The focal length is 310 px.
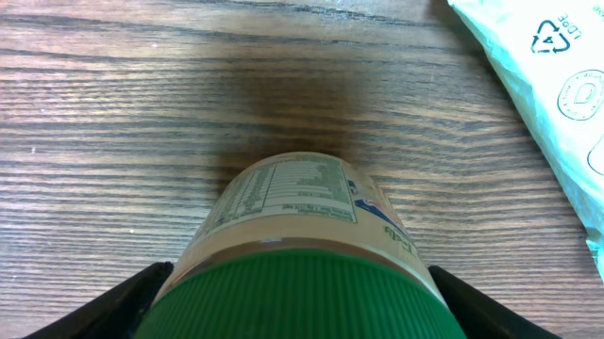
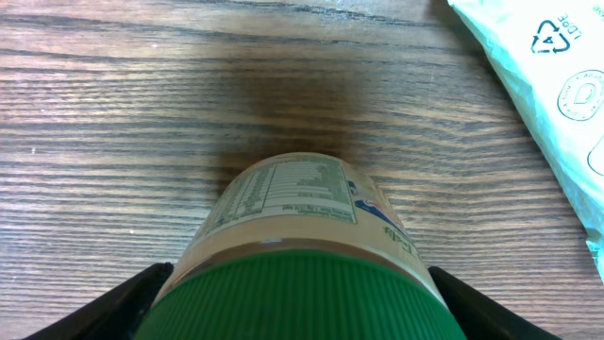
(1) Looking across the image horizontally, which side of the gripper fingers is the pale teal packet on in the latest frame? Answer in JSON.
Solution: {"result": "right"}
